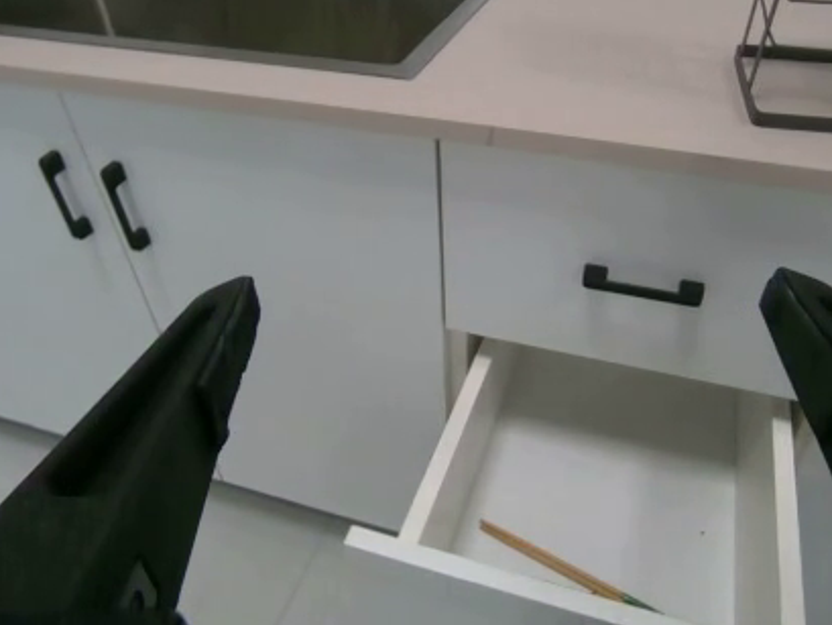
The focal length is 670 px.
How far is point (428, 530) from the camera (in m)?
0.590
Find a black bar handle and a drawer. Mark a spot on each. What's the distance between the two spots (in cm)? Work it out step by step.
Black bar handle: pixel (51, 163), depth ≈ 68.2 cm
Drawer: pixel (625, 463), depth ≈ 77.9 cm
Offset across the image ≈ 69.0 cm
Depth offset = 77.9 - 68.2 = 9.7 cm
Distance = √(offset across the image² + depth offset²) = √(69.0² + 9.7²) = 69.7 cm
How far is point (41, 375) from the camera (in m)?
0.983
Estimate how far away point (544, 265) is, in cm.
60.5
